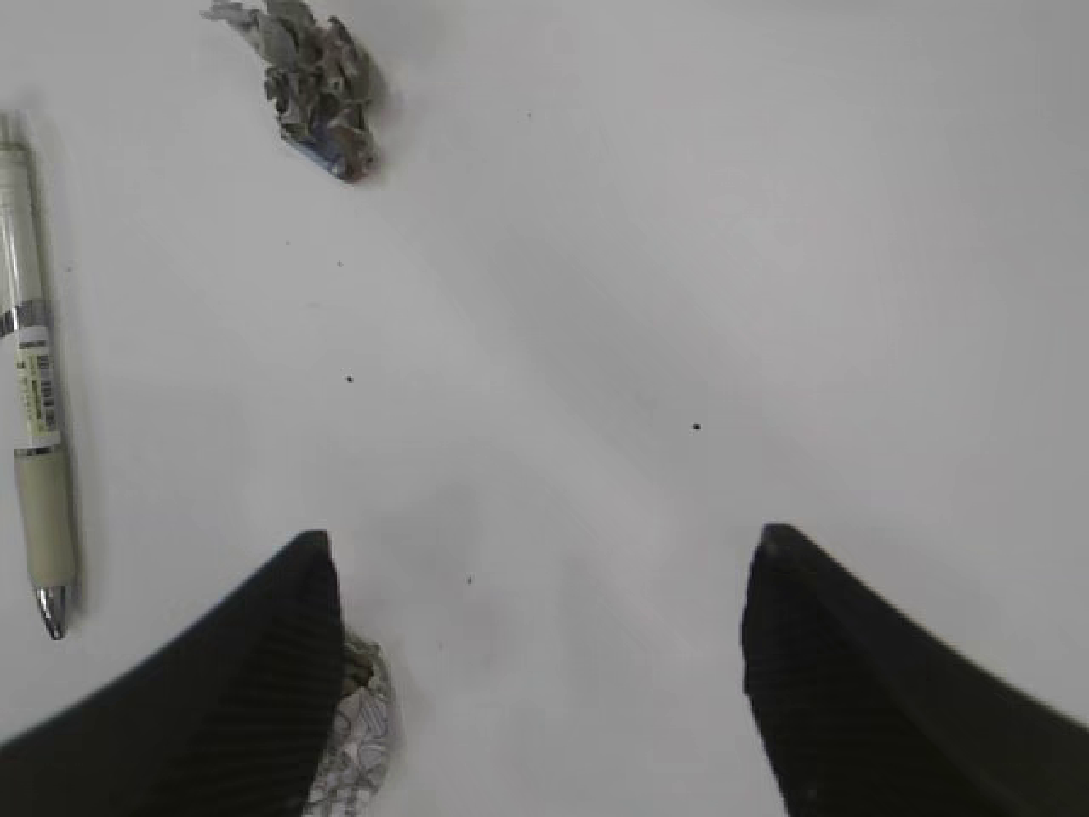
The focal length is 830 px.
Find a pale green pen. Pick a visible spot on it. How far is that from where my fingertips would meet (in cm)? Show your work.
Where the fingertips would meet: pixel (540, 552), depth ~ 12.1 cm
Pale green pen: pixel (33, 382), depth ~ 23.1 cm
Forward = object depth - fingertip depth = 23.1 - 12.1 = 11.0 cm
Right of the fingertips ~ -14.0 cm
Down from the fingertips ~ -2.4 cm
Distance = sqrt(forward**2 + right**2 + down**2) = sqrt(11.0**2 + (-14.0)**2 + (-2.4)**2) = 18.0 cm
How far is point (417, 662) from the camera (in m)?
0.249
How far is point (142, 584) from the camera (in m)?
0.246
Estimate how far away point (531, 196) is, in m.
0.240
